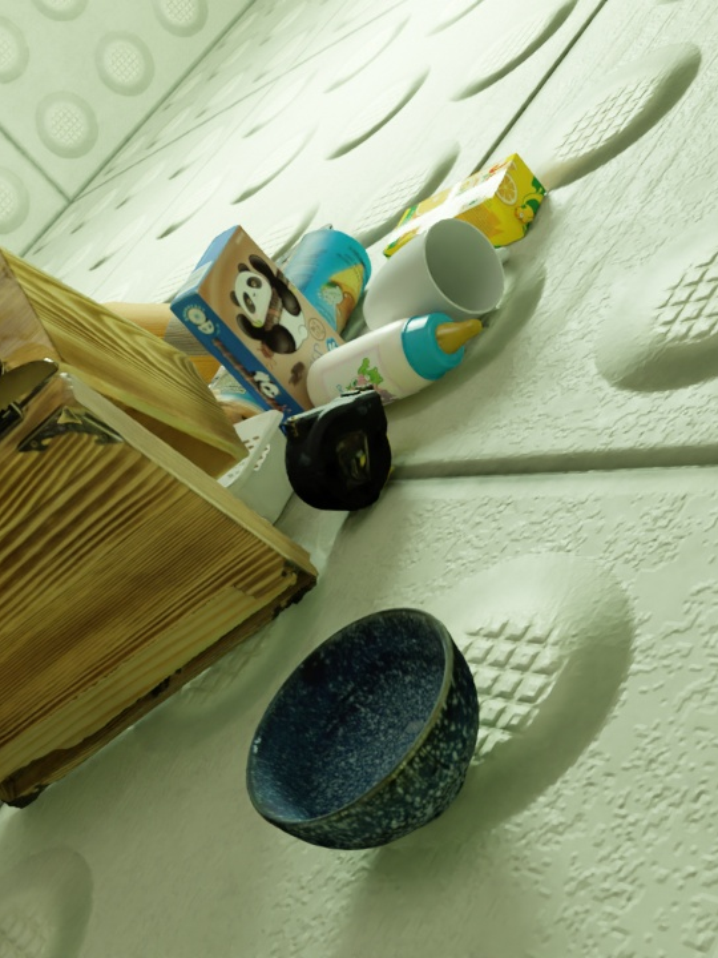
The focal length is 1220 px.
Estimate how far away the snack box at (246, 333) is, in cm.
90.6
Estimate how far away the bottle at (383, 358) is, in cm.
84.3
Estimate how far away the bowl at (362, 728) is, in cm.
53.9
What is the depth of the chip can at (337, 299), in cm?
100.1
